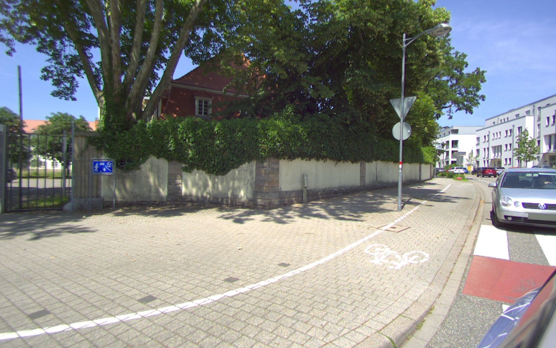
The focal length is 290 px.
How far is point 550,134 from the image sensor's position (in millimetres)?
47654

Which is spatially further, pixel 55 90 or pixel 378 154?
pixel 55 90

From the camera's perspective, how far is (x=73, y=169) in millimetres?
10681

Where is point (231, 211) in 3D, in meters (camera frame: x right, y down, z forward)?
(-1.52, 1.19, 9.62)

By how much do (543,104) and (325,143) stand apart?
2466 inches

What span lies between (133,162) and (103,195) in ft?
5.47

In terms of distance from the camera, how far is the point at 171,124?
11484 millimetres

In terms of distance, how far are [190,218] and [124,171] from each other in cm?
491

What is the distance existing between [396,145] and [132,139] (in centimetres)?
1436

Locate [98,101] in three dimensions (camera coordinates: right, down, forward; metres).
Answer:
(-9.00, -3.47, 14.52)

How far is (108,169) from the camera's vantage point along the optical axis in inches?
418

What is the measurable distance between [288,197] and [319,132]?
9.08 feet

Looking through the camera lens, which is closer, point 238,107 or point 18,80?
point 18,80

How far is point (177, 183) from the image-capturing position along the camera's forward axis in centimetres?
1172

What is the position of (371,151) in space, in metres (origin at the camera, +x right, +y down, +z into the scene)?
(4.75, -1.10, 14.91)

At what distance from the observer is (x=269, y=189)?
33.2 feet

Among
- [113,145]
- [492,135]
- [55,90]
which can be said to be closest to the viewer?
[113,145]

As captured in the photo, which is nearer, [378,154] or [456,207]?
[456,207]

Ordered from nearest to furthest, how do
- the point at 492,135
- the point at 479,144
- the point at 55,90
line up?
the point at 55,90 → the point at 492,135 → the point at 479,144

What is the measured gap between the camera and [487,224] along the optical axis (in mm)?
7545

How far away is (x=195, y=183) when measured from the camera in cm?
1166

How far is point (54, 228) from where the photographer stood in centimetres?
735

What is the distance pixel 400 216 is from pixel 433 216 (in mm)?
920
